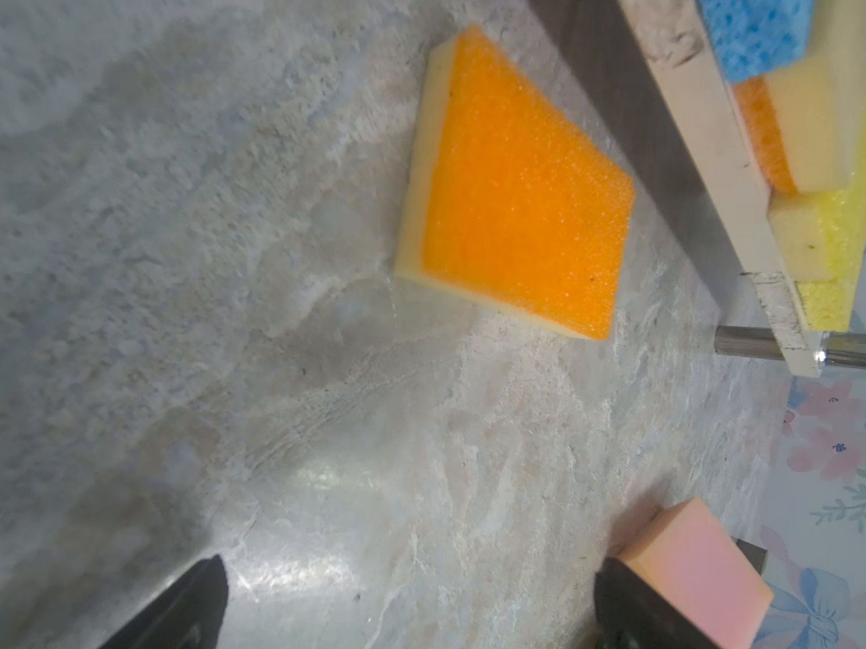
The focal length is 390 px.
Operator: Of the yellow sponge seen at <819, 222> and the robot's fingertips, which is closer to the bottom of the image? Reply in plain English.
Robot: The robot's fingertips are nearer the bottom of the image than the yellow sponge seen at <819, 222>.
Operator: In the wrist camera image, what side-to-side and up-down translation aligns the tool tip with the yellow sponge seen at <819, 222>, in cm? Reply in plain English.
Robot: Getting the TCP in line with the yellow sponge seen at <819, 222> takes 16.7cm right and 6.3cm up.
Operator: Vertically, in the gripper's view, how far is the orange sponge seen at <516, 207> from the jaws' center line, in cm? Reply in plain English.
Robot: In the wrist view, the vertical jog that puts the tool tip in line with the orange sponge seen at <516, 207> is 7.0cm up.
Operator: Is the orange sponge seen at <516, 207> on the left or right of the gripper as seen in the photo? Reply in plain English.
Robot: To reach the orange sponge seen at <516, 207>, the hand has to go right.
